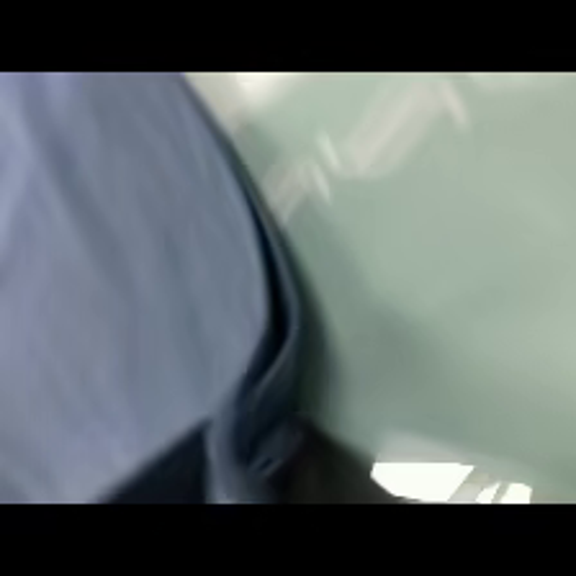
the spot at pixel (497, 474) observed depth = 5.5 in
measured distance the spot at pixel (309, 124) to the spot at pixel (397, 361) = 2.4 in
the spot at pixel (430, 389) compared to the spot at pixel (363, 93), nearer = the spot at pixel (363, 93)
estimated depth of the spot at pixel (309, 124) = 5.1 in
